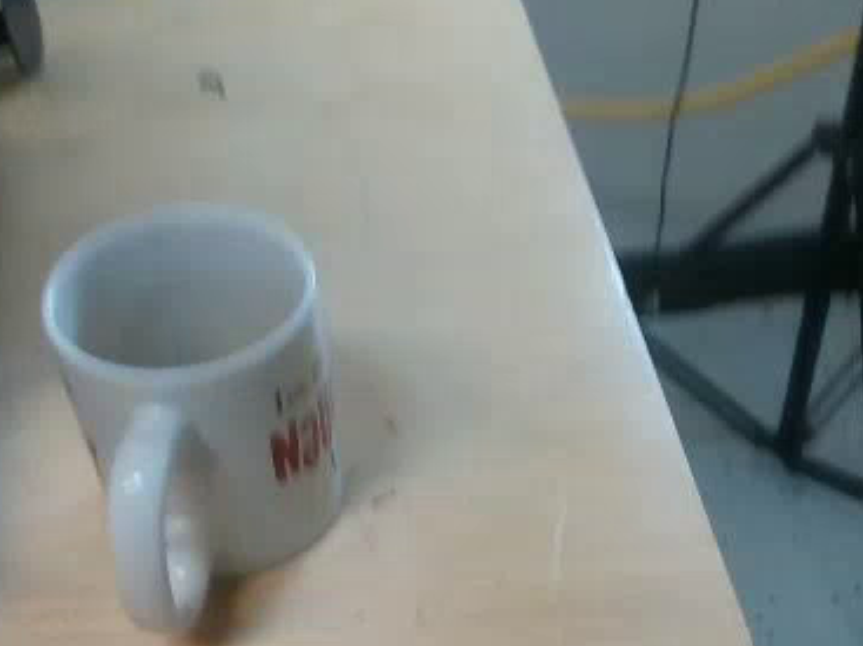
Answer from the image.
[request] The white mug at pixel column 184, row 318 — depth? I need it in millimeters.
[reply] Looks like 483 millimeters.
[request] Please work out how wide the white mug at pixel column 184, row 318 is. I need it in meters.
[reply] Around 0.075 meters across.
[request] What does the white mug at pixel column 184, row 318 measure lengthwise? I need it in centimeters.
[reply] About 12.1 centimeters.
